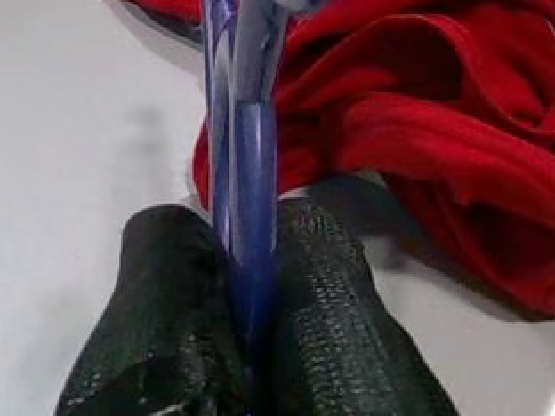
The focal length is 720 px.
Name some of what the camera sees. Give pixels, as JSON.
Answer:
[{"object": "hanger", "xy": [233, 4]}]

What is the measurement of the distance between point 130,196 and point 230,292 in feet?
0.764

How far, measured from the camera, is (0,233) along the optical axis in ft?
0.920

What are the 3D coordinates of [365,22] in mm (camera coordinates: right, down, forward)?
(29, -62, 245)

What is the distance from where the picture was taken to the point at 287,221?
8.2 centimetres

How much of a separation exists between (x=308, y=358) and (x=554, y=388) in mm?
172

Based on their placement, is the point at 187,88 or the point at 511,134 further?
the point at 187,88

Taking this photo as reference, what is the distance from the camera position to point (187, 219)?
0.264ft

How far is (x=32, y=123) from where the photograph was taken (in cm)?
35.5

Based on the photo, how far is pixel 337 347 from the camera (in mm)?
65

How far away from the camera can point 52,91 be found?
386mm

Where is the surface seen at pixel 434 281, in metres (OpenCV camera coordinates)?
(0.050, 0.024, 0.251)

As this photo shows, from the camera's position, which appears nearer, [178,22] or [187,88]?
[187,88]

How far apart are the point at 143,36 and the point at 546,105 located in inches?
10.49

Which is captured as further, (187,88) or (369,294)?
(187,88)

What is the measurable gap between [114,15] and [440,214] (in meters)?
0.314

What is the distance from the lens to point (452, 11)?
24.8 cm

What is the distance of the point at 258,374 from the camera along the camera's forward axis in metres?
0.070
